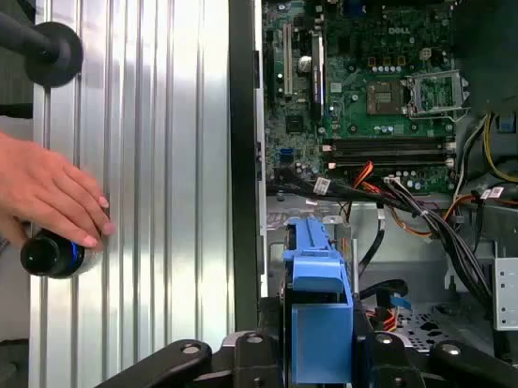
(1) Give the pixel coordinates of a blue carrier.
Solution: [320, 300]
(2) The black knob seen at [49, 254] length, in m? Digits only.
Solution: 0.065
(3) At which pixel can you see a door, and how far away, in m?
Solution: No door visible
